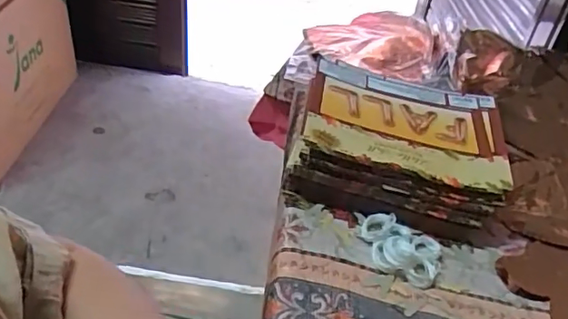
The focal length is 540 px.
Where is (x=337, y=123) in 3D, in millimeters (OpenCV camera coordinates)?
(53, -36, 530)

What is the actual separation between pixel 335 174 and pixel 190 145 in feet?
3.798

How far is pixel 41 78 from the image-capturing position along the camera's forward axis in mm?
1501

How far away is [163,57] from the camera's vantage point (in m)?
1.893

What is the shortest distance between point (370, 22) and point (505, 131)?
28.7cm

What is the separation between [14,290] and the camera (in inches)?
11.15

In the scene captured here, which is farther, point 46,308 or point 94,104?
point 94,104

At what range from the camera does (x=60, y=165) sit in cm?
160.1

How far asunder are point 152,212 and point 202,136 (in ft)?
0.969

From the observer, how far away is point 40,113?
60.99 inches

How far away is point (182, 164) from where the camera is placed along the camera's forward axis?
1601 millimetres

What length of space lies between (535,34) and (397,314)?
80.7 cm

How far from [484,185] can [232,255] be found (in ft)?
3.219

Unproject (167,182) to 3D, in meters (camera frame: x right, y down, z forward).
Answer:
(-0.338, 0.067, 1.550)

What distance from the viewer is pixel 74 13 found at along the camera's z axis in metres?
1.781

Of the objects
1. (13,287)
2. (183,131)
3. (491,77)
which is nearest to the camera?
(13,287)

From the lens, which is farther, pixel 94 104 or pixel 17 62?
pixel 94 104

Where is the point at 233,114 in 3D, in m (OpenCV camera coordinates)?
(-0.168, -0.150, 1.784)

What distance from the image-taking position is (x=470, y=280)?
50.2 centimetres

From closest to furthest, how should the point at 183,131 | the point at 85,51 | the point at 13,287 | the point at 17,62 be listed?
the point at 13,287
the point at 17,62
the point at 183,131
the point at 85,51

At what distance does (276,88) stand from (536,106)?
0.393 metres

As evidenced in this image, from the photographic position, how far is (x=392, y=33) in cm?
78.0

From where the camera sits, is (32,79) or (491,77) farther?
(32,79)
